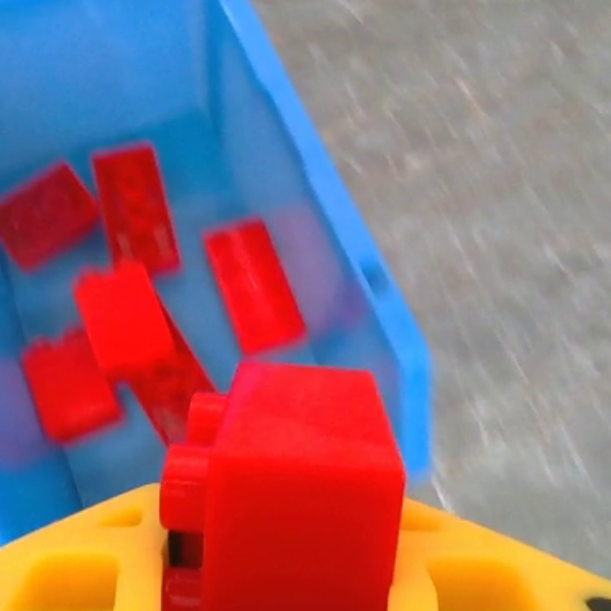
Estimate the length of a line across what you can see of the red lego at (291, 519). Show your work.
True span ~ 2.4 cm
Edges: (161, 519), (399, 519)
Span in pixels = 399 - 161 = 238 px
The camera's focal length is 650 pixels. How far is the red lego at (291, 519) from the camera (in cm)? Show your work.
Depth = focal length * true span / span in pixels = 650 * 2.4 / 238 = 6.6 cm
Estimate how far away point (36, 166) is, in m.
0.341
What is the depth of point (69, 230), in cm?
31.6
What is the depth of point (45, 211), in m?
0.318
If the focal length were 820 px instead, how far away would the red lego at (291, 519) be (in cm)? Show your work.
Depth = focal length * true span / span in pixels = 820 * 2.4 / 238 = 8.3 cm
